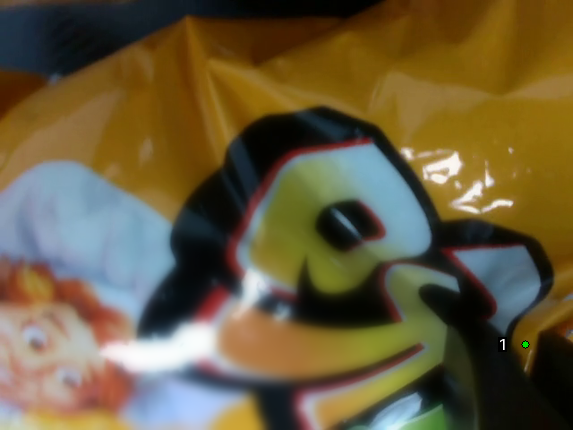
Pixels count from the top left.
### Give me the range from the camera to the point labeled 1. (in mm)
Approximately 99 millimeters.

